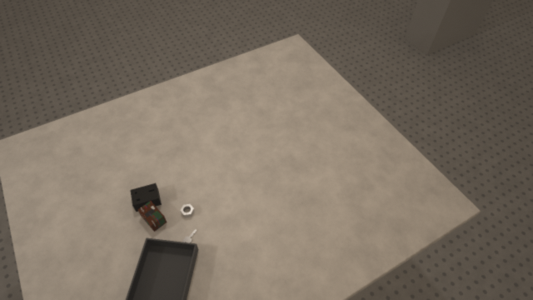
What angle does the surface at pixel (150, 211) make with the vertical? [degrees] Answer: 90
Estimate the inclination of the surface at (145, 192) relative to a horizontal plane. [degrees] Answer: 1
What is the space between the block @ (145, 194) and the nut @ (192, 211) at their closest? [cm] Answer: 6.5
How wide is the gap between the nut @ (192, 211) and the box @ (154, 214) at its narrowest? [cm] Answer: 4.5
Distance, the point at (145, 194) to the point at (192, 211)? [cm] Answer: 14.0
